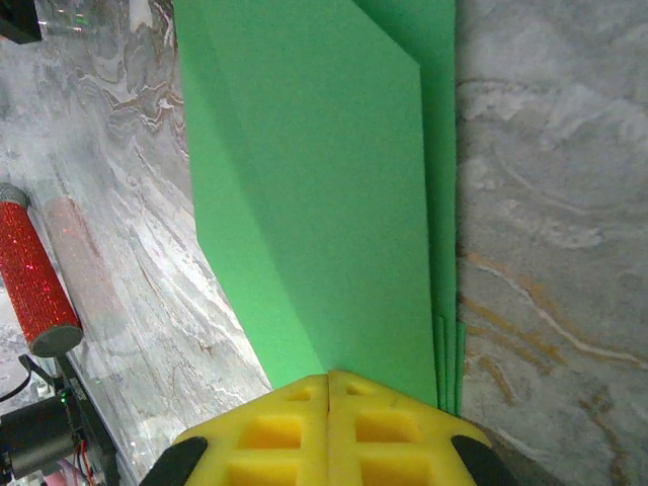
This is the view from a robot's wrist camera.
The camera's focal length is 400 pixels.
Q: Say the depth of the red glittery bar near (x=35, y=274). (in millimeters)
A: About 357 mm from the camera.
Q: How far from the marble table near (x=552, y=203) is the folded green paper near (x=315, y=203)? (in millimeters)
A: Best guess: 47 mm.
Q: At what distance from the camera does the marble table near (x=552, y=203) appear? (in millimeters)
A: Looks like 54 mm.
Q: distance from camera to point (x=254, y=426)? (in millimeters)
A: It's roughly 71 mm from the lens.
Q: What is the depth value of point (x=172, y=233)? (in millimeters)
A: About 155 mm.
Q: The red glittery bar near (x=35, y=274) to point (x=172, y=233), how far? (in millimeters)
A: They're about 289 mm apart.
